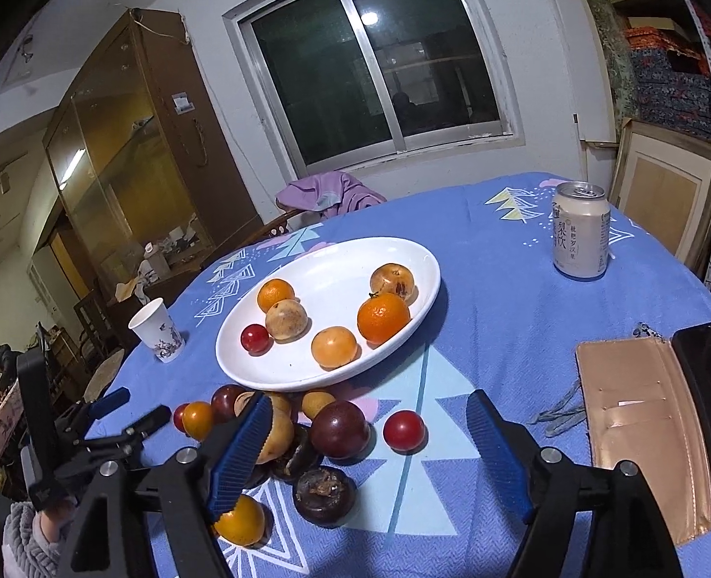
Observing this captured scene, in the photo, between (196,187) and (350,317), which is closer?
(350,317)

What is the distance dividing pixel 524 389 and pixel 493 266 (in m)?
0.17

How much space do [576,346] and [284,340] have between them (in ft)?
0.93

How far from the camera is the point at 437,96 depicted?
117.4cm

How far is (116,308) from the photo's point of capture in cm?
135.1

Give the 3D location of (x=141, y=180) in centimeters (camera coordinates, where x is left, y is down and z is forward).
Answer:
(109.1, -57.5, 117.4)

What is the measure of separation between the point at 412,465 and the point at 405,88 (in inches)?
58.33

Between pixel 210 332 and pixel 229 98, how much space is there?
1364 millimetres

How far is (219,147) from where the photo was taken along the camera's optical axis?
1.27 meters

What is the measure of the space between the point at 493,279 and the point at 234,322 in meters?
0.30

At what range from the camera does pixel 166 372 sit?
369 millimetres

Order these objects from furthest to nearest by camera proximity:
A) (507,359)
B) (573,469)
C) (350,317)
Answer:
(350,317) > (507,359) > (573,469)

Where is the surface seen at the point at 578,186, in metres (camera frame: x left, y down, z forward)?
(-0.221, -0.110, 0.229)

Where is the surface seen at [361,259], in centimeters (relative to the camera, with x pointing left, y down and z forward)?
(-0.8, -3.9, 39.8)

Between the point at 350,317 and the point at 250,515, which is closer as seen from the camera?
the point at 250,515

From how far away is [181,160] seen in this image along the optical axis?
102.8 cm

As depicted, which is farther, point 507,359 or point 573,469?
point 507,359

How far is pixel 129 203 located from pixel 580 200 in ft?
6.08

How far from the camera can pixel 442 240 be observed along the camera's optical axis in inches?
15.91

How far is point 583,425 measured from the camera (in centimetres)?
13.6

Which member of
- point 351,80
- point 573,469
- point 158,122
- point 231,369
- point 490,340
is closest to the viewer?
point 573,469

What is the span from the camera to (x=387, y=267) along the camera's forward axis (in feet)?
0.97

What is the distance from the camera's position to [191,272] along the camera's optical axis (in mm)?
1116
